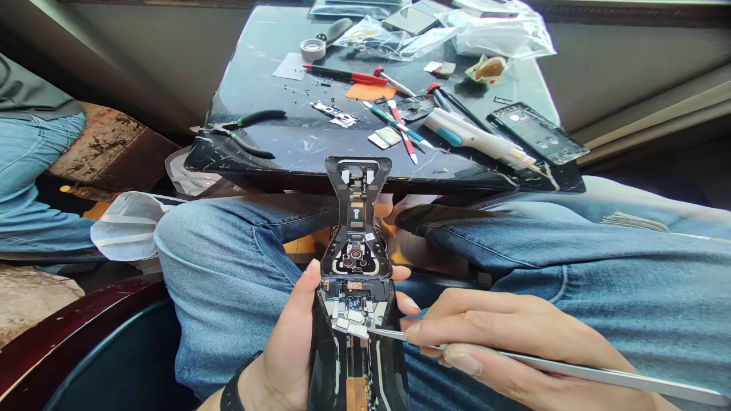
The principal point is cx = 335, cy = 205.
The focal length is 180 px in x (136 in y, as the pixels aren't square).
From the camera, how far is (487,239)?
0.27 metres

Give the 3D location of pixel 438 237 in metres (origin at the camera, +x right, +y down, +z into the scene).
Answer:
(0.210, 0.087, 0.364)

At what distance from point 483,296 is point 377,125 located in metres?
0.30

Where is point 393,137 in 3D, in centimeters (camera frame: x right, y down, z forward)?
(8.7, -13.6, 26.5)

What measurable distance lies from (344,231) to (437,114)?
25.8 centimetres

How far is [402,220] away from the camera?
45.4 centimetres

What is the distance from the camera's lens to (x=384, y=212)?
512 mm

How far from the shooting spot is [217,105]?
0.29m

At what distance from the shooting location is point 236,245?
0.26 metres

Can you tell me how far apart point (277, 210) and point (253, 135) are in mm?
170

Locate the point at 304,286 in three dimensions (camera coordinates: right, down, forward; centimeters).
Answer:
(-2.9, 9.7, 16.1)

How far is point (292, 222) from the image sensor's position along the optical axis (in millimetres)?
346

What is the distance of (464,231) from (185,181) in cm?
100.5

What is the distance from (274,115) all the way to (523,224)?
17.23 inches

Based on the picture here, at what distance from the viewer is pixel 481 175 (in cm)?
25.1

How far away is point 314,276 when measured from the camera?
16.6 cm

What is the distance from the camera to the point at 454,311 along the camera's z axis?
126 millimetres

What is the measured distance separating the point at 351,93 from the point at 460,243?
38.5 centimetres
